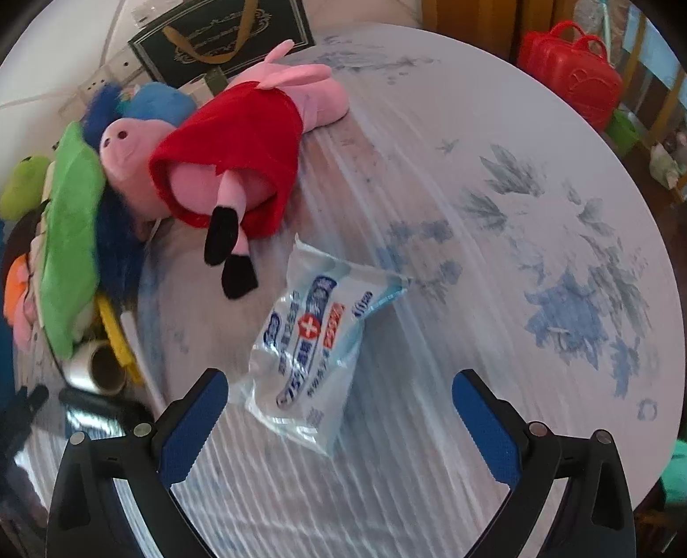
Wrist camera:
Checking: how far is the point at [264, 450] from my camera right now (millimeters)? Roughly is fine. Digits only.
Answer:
132
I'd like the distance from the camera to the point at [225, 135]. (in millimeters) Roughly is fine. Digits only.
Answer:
123
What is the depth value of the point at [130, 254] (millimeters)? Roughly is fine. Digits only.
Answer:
148
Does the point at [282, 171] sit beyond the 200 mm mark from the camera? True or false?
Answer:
false
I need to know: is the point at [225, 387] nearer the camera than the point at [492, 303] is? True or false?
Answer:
true
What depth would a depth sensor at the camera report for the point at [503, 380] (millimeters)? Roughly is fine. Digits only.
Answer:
126
